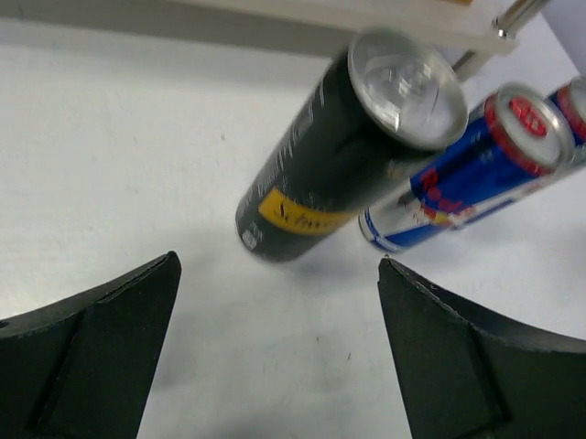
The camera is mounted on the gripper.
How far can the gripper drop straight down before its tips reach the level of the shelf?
To bring its tips level with the shelf, the hand must descend 86 mm.

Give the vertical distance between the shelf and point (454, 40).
Point (454, 40) is 58 mm above the shelf.

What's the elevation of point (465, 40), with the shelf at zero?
Measured up from the shelf, point (465, 40) is at 60 mm.

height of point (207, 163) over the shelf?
Point (207, 163) is 0 mm above the shelf.

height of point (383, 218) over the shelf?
Measured up from the shelf, point (383, 218) is at 30 mm.

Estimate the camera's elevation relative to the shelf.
The lens's height over the shelf is 222 mm.

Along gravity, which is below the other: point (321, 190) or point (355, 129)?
The one that's lower is point (321, 190).

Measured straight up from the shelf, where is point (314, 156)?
Measured up from the shelf, point (314, 156) is at 111 mm.

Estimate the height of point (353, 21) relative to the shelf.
Point (353, 21) is 57 mm above the shelf.

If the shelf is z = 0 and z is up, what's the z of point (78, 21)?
Relative to the shelf, the height of point (78, 21) is 0 mm.

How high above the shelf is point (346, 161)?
Measured up from the shelf, point (346, 161) is at 122 mm.

